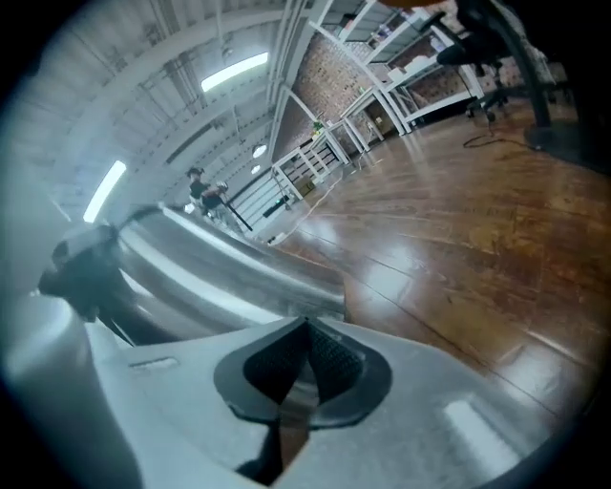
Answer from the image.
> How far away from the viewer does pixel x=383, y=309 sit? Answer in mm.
230 mm
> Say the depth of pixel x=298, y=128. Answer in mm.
3800 mm
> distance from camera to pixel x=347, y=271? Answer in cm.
37.3 cm
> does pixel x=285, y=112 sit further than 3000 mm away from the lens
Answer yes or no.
yes
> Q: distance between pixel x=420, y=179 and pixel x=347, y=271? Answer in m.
0.484 m
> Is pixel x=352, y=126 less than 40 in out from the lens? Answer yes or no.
no
